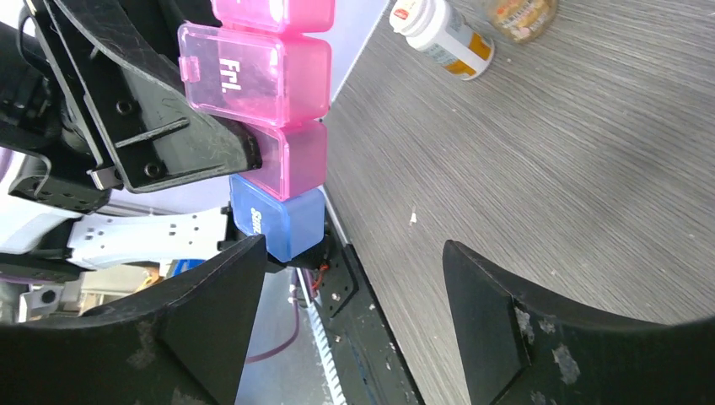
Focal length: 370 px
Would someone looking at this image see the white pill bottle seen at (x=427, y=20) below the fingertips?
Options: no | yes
no
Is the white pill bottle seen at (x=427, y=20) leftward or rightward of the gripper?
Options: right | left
right
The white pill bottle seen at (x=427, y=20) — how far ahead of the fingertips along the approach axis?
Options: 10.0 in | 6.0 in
10.0 in
